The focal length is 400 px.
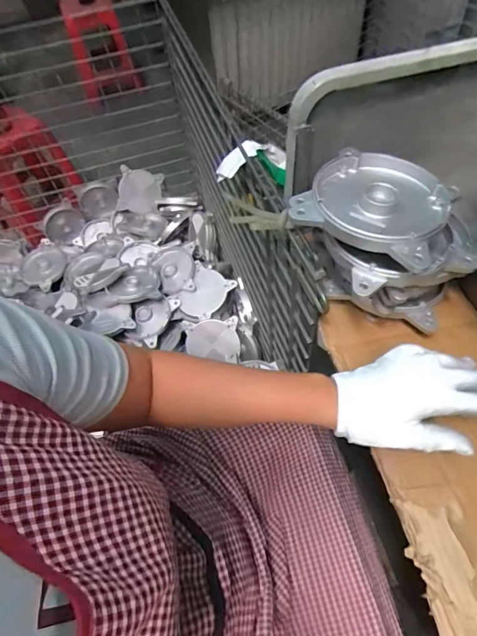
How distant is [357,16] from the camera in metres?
1.853

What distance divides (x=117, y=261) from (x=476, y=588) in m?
0.982

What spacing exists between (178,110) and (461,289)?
0.980 m

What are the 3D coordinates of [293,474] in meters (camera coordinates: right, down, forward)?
(0.081, 0.232, 0.594)

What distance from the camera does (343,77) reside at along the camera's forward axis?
44.3cm

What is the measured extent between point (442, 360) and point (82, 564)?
358mm

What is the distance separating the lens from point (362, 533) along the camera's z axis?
57.5 cm

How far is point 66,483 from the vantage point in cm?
23.6

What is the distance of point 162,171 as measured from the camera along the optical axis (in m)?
1.336

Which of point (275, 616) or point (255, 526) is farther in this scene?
point (255, 526)

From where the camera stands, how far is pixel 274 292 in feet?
2.350

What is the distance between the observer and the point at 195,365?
1.382 feet

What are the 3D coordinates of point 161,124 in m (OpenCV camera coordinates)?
(-0.232, -0.579, 1.200)

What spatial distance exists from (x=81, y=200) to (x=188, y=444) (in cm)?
103.1

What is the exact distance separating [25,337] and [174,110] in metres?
1.101

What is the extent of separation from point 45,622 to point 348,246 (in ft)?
1.238

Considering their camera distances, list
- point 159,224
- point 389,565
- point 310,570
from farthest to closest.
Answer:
point 159,224 → point 389,565 → point 310,570

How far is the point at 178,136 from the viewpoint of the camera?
1220mm

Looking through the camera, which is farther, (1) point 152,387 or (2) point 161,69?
(2) point 161,69

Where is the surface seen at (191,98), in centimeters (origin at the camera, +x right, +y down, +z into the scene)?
(-13.4, -62.0, 113.0)

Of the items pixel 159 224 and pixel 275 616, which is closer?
pixel 275 616

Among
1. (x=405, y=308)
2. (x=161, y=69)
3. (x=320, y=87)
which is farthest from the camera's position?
(x=161, y=69)

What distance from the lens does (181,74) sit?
1065 millimetres
